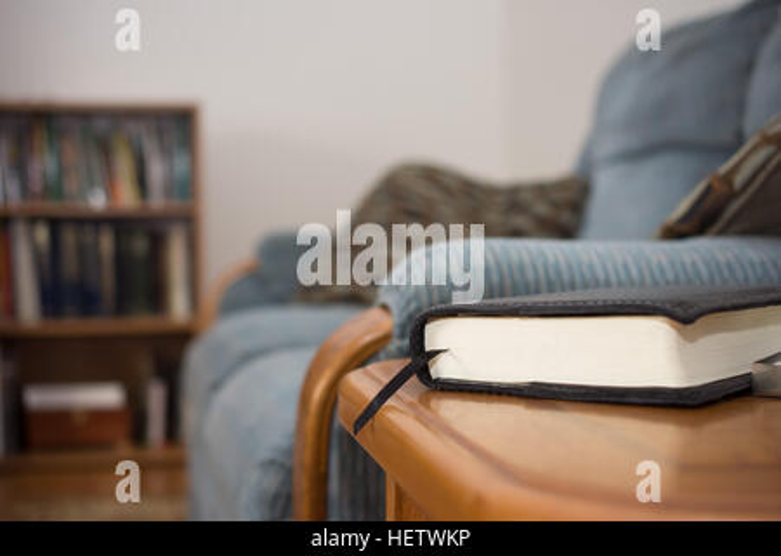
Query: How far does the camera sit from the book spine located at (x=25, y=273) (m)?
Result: 2.841
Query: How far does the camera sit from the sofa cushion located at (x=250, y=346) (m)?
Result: 1.882
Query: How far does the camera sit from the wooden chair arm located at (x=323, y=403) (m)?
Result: 1.280
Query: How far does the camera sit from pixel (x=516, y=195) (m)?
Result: 2.149
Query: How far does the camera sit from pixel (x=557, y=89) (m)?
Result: 2.921
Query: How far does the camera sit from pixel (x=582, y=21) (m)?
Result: 2.733
